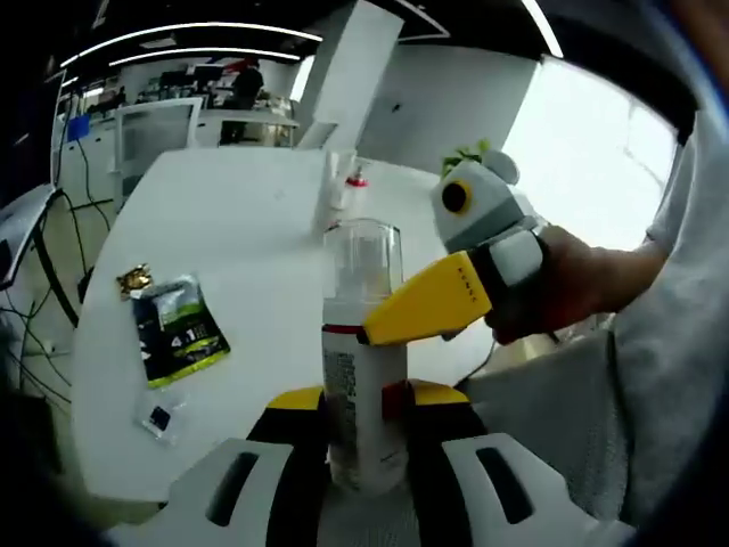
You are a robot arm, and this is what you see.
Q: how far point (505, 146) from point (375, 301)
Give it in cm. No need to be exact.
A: 287 centimetres.
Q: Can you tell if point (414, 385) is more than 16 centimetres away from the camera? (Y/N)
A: N.
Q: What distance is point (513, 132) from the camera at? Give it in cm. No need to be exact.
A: 198 centimetres.
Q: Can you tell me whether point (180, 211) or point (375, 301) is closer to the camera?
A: Point (375, 301).
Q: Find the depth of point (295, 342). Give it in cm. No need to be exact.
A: 28 centimetres.
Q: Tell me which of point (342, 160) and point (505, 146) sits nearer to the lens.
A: Point (342, 160).
